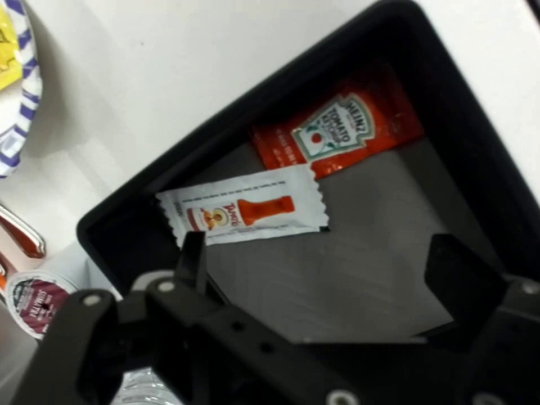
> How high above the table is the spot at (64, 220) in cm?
The spot at (64, 220) is 0.0 centimetres above the table.
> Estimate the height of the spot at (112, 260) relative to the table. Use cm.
Measured up from the table, the spot at (112, 260) is at 3.1 centimetres.
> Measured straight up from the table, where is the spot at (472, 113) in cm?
The spot at (472, 113) is 4.8 centimetres above the table.
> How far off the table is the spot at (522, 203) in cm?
The spot at (522, 203) is 4.7 centimetres above the table.
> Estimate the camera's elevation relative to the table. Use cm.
The lens's height over the table is 20.3 centimetres.
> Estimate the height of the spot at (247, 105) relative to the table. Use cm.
The spot at (247, 105) is 4.5 centimetres above the table.
